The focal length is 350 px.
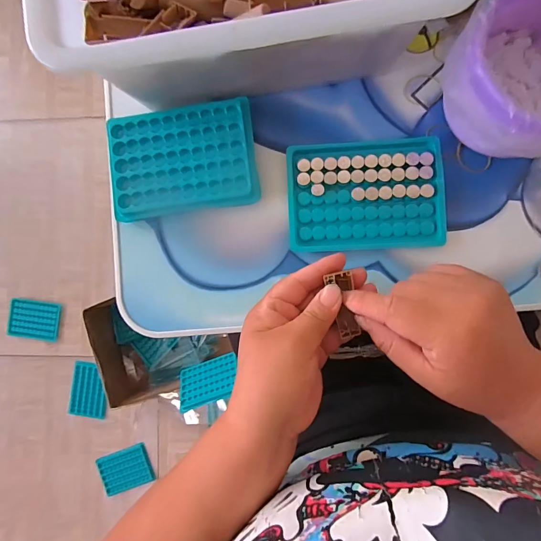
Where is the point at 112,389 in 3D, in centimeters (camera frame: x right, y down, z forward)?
(-32.7, 24.6, 74.2)

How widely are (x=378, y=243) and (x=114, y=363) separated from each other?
69.1cm

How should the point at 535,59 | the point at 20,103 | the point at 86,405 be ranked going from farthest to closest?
the point at 20,103
the point at 86,405
the point at 535,59

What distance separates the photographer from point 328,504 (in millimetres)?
215

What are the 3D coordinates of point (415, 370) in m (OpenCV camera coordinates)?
(0.097, 0.066, 0.237)

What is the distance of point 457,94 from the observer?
249 millimetres

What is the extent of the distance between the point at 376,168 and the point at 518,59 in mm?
135

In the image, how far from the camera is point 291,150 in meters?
0.31

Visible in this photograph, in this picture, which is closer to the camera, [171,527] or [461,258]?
[171,527]

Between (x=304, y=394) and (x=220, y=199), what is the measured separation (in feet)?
0.56

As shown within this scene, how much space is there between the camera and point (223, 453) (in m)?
0.23

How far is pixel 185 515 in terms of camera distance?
0.24 meters

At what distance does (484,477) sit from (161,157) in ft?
1.08

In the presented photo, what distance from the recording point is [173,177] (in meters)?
0.31

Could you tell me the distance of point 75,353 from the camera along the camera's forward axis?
910 mm

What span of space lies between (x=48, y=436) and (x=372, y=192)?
1033mm

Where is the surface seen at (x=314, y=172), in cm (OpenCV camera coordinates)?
(3.9, -8.7, 30.9)

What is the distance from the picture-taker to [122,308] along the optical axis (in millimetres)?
330

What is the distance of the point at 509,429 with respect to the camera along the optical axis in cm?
23.5

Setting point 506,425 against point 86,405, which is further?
point 86,405

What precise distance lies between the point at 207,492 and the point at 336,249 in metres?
0.21

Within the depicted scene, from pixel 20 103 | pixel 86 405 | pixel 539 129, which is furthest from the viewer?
pixel 20 103

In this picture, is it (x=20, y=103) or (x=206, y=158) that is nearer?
(x=206, y=158)
